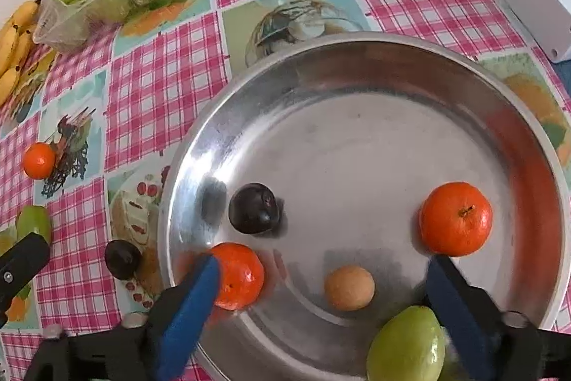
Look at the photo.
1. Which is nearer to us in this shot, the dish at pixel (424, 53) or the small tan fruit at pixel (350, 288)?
the small tan fruit
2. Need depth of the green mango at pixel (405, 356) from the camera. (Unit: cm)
about 12.3 cm
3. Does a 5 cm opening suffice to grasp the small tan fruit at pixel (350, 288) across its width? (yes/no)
yes
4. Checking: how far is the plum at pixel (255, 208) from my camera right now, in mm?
about 165 mm
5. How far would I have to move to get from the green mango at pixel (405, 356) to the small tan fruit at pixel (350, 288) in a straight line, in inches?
about 1.8 in
